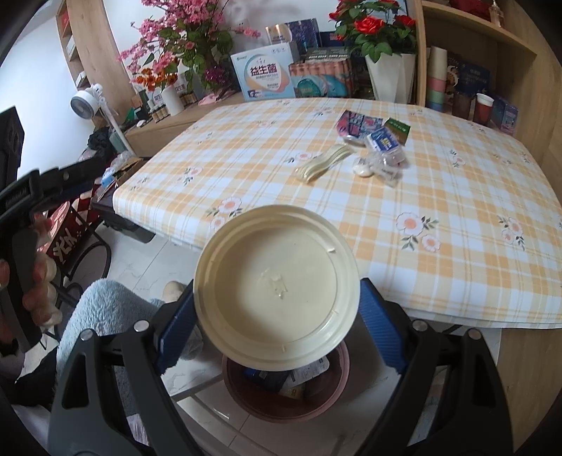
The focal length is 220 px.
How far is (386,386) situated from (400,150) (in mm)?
640

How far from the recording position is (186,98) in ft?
3.797

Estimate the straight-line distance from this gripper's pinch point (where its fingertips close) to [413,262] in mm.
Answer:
174

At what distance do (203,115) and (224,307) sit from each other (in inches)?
40.63

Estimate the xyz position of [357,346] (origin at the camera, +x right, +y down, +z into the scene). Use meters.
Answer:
(0.238, 0.379, 0.571)

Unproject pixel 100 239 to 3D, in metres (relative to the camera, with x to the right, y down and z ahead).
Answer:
(-1.303, 0.105, 1.153)

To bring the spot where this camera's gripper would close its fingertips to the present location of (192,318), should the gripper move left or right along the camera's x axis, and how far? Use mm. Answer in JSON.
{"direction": "left", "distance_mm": 46}

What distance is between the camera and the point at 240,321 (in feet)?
0.369

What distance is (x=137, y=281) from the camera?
91.1cm

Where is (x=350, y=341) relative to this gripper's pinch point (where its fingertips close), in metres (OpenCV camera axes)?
(0.217, 0.329, 0.459)

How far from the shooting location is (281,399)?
44.0 cm

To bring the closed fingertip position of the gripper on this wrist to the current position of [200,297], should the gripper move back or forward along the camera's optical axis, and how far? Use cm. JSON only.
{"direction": "back", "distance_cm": 2.9}

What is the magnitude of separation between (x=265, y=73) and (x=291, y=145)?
1.729 ft

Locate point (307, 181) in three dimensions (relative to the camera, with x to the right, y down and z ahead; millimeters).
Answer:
(41, -69, 338)

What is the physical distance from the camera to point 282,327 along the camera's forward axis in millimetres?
113

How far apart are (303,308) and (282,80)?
85.0 centimetres

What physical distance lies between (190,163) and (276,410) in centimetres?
63.0

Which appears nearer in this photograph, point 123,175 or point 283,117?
point 283,117

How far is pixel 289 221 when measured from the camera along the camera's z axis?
115mm

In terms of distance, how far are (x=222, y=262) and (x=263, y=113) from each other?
1.981 ft

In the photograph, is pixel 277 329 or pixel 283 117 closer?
pixel 277 329

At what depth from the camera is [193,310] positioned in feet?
0.317

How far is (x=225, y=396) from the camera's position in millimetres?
536

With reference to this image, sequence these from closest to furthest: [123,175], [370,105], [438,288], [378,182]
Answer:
[438,288], [378,182], [370,105], [123,175]

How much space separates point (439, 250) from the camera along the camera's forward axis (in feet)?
0.697

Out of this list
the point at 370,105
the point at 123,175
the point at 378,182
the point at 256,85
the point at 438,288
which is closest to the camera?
the point at 438,288

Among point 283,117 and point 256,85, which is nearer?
point 283,117
